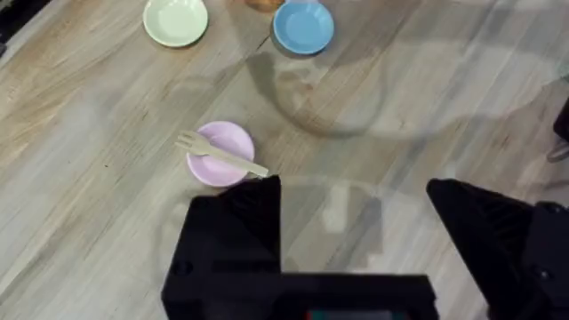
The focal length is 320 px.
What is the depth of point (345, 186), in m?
0.40
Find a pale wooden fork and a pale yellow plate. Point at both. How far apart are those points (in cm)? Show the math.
Pale wooden fork: pixel (192, 141), depth ≈ 37.9 cm
Pale yellow plate: pixel (174, 18), depth ≈ 41.6 cm
Gap in the image plane ≈ 16.4 cm
Depth gap = 41.6 - 37.9 = 3.7 cm
Total distance = √(gap in the image plane² + depth gap²) = √(16.4² + 3.7²) = 16.8 cm
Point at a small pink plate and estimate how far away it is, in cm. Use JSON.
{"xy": [226, 134], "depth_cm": 39.2}
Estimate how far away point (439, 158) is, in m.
0.42
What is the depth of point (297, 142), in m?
0.41
